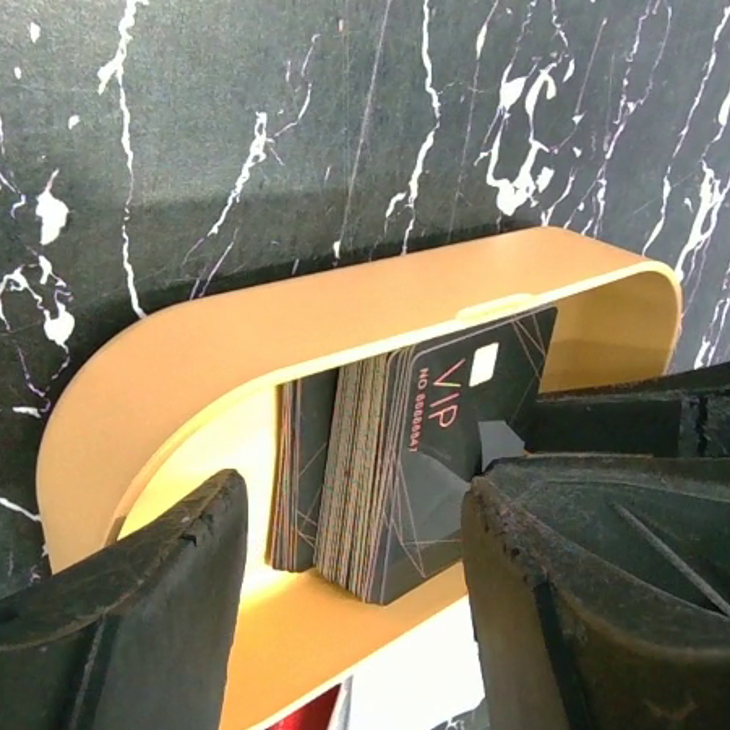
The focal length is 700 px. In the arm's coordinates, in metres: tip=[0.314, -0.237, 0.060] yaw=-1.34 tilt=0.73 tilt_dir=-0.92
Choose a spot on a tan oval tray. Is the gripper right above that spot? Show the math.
Tan oval tray: at (166, 412)
Going straight down, the gripper lands at: (257, 403)
Offset right in the picture ≈ -0.034 m
Offset up in the picture ≈ 0.029 m
Picture right, in the arm's axes = (cos(yaw), sin(yaw)) = (cos(-1.34), sin(-1.34)) = (0.229, -0.973)
Picture up, in the arm's axes = (-sin(yaw), cos(yaw)) = (0.973, 0.229)
Move = offset right · picture right + offset up · picture up = -0.034 · (0.229, -0.973) + 0.029 · (0.973, 0.229) = (0.020, 0.040) m
Goal = tip + move = (0.314, -0.237) + (0.020, 0.040) = (0.334, -0.197) m
Distance to move = √(0.020² + 0.040²) = 0.045 m
Lined up (within 0.02 m)? 0.045 ≥ 0.02, so no
